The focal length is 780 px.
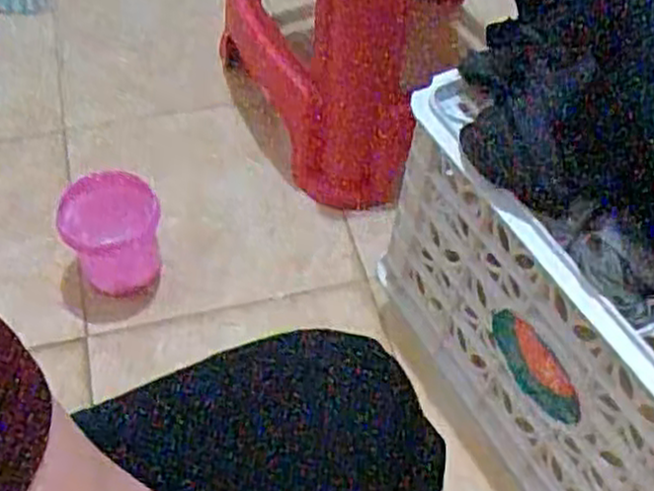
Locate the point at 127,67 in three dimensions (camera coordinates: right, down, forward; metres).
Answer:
(-0.291, -0.260, 1.150)

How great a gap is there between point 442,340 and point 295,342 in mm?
437

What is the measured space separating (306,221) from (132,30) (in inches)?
16.17

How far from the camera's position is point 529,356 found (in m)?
0.688

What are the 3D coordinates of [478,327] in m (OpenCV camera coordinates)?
(0.147, 0.080, 0.750)

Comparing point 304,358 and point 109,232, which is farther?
point 109,232

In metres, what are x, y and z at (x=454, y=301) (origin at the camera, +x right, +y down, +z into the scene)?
(0.126, 0.055, 0.762)

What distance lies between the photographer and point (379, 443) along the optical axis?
0.414 metres

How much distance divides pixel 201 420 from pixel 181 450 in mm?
18

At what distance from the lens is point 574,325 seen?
598 mm

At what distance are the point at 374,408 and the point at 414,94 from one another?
1.163 feet

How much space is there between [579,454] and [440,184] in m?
0.275

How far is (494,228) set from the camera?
65.2 cm

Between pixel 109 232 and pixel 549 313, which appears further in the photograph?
pixel 109 232

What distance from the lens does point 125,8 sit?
1.090 metres

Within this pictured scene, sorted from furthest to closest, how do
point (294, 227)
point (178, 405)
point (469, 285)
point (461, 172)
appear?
point (294, 227)
point (469, 285)
point (461, 172)
point (178, 405)

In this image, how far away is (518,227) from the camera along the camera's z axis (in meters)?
0.606

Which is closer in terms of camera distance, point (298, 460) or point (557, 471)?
point (298, 460)

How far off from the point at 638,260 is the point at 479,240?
14.2 centimetres

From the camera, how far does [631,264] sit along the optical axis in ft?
1.924

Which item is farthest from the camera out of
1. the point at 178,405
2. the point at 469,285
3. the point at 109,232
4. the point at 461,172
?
the point at 109,232

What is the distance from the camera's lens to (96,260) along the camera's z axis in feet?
2.906

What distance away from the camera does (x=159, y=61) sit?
3.667 feet
